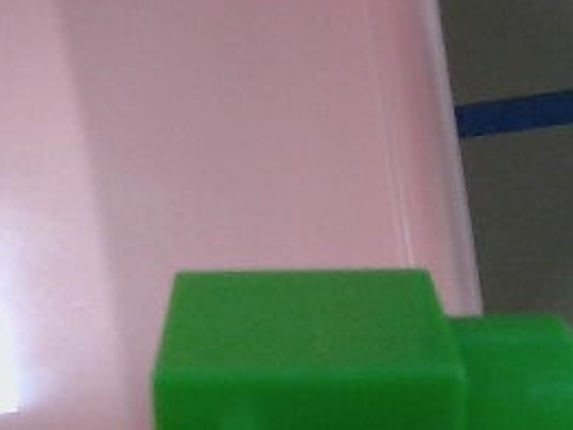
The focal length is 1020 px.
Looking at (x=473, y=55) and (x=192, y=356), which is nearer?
(x=192, y=356)

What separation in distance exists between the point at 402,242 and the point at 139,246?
8.1cm

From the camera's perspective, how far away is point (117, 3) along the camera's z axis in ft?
1.002

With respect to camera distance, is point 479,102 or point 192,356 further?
point 479,102

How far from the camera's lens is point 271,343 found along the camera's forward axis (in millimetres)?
130

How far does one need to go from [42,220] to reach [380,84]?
113 millimetres

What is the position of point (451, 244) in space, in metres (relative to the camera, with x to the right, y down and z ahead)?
(0.036, 0.006, 0.221)

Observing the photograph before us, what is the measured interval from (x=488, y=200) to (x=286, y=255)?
6.4 centimetres

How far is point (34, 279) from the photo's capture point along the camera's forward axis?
322 millimetres

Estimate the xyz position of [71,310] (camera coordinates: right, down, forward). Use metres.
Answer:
(-0.067, 0.030, 0.324)

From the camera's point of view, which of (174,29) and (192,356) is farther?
(174,29)

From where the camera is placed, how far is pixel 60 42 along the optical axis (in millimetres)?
308

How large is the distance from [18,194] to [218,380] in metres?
0.209

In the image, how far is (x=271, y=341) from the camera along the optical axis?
13.1 cm

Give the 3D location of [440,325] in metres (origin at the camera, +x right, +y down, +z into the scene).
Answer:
(0.020, 0.014, 0.134)

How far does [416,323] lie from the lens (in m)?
0.134

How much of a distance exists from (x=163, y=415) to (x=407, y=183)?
186mm

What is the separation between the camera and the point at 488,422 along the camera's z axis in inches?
5.25

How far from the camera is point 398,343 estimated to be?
5.14 inches

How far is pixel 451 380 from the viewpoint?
0.411 ft
